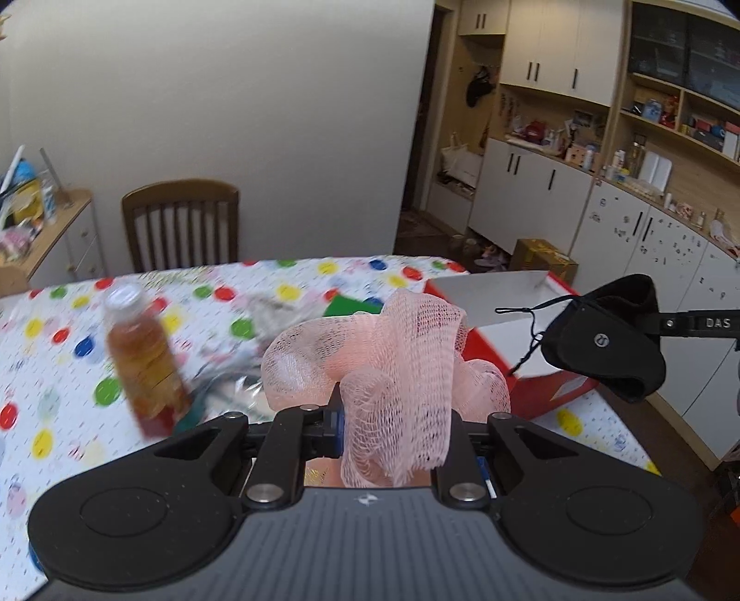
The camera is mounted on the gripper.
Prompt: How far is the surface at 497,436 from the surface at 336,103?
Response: The segment joining the surface at 497,436 and the surface at 336,103 has a length of 50.8 in.

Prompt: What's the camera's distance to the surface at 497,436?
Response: The camera depth at the surface at 497,436 is 3.1 in.

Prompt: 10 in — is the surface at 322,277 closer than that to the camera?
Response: nope

